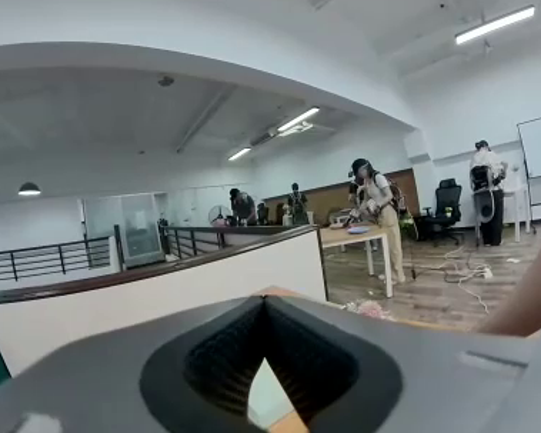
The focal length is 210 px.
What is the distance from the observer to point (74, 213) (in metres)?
4.81

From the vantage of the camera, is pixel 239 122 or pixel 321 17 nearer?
pixel 321 17

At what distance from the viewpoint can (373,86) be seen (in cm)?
256.0

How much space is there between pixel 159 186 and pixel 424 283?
6217 millimetres

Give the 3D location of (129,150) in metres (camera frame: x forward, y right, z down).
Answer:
(5.092, -3.879, -1.727)

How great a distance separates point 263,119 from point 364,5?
11.935 ft

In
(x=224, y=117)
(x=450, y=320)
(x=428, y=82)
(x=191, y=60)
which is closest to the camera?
(x=191, y=60)

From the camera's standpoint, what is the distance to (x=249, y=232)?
8.023ft

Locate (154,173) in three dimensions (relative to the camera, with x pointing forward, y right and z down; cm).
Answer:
(552.3, -324.5, -115.3)

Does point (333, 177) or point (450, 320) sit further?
point (333, 177)

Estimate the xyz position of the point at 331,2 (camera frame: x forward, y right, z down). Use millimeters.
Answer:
(1953, 811, -2756)

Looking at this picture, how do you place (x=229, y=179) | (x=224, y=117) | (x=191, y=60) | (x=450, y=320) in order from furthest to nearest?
(x=229, y=179) → (x=224, y=117) → (x=450, y=320) → (x=191, y=60)

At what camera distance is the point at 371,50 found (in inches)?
107.91

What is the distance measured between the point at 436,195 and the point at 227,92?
4557 millimetres

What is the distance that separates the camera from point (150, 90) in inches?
121.40

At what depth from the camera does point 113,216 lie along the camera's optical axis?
5.58 meters

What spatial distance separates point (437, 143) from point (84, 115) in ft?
22.82

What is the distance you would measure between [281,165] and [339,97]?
4085mm

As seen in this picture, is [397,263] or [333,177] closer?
[397,263]

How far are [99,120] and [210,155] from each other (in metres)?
3.19

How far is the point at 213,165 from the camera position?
618.2cm

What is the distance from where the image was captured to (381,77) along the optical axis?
2814 mm

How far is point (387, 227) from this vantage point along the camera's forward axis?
2.33 meters
